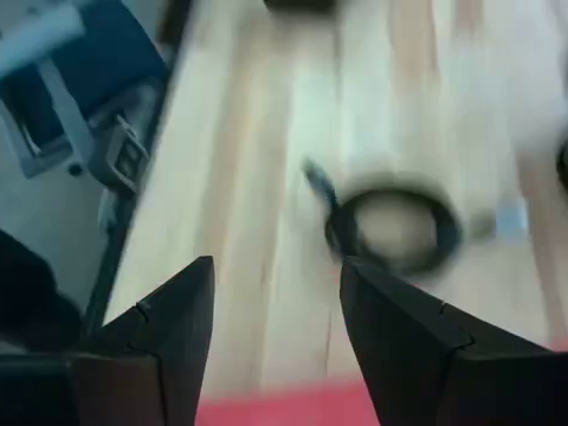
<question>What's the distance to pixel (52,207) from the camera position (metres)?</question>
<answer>Pixel (52,207) sits about 1.484 metres away.</answer>
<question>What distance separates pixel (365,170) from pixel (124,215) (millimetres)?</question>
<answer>Roughly 224 millimetres in a straight line.</answer>
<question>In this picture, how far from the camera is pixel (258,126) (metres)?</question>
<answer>The camera is 0.377 metres from pixel (258,126).</answer>
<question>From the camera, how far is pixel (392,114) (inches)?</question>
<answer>Around 13.8 inches.</answer>
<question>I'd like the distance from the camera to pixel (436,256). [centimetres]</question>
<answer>Looks like 27.0 centimetres.</answer>
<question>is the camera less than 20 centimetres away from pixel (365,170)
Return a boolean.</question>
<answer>false</answer>
